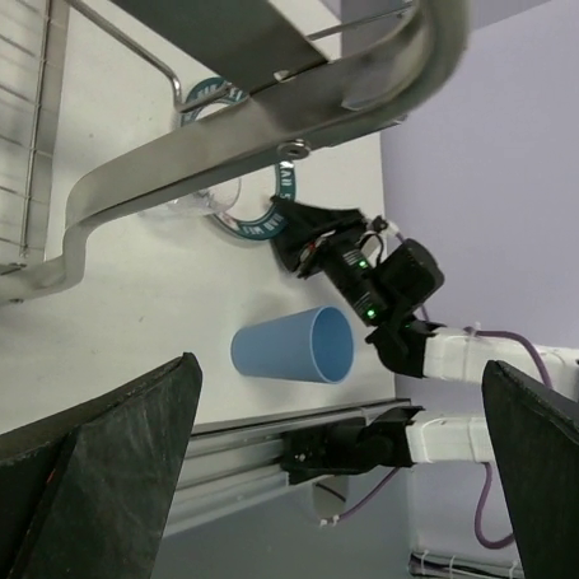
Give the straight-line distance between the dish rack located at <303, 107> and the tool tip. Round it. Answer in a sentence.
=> Distance from the claw tips to the dish rack located at <303, 107> is estimated at 8 cm.
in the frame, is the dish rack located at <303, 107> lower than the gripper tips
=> No.
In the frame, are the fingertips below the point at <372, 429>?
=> No.
